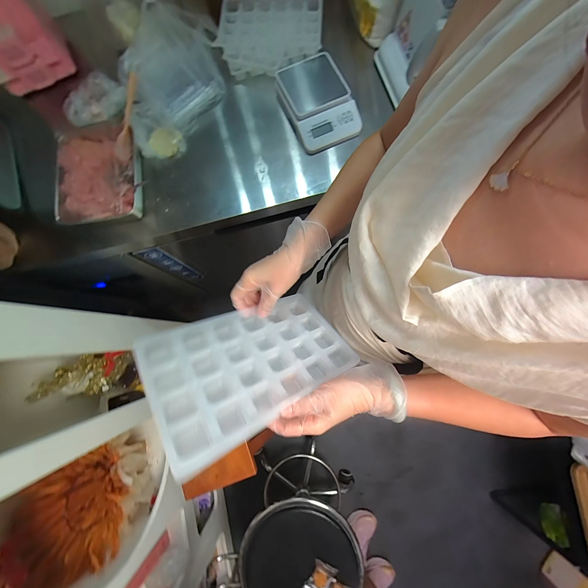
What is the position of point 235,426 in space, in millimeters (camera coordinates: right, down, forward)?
(-60, 136, 254)

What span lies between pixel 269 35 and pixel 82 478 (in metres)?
1.33

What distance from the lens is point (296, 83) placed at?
2.139ft

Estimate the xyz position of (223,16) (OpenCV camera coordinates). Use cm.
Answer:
(-18.4, -72.6, 65.1)

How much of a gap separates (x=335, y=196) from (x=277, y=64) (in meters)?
0.55

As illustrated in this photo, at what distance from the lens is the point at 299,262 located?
1.119 feet

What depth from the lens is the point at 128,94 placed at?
27.82 inches

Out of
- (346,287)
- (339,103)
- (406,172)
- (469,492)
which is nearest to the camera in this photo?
(406,172)

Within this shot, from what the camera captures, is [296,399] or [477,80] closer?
[477,80]

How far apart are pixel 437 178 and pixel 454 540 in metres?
1.79

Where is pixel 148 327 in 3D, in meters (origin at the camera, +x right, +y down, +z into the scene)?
(-0.536, 0.122, 0.918)

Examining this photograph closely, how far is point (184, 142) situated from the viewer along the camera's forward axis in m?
0.69

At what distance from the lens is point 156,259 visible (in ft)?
2.57

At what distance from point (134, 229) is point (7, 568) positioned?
0.83 m

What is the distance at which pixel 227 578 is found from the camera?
3.692 ft

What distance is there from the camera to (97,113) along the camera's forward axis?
0.71 metres

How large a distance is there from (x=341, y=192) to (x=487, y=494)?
5.671 feet

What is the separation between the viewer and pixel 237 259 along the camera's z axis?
3.290 ft

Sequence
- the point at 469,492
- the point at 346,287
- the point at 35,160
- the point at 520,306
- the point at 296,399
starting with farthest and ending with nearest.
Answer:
the point at 469,492, the point at 35,160, the point at 346,287, the point at 296,399, the point at 520,306

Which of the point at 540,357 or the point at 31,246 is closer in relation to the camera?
the point at 540,357

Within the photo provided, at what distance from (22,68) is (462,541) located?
8.063ft

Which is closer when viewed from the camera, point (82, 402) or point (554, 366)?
point (554, 366)

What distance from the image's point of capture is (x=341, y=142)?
0.65 m
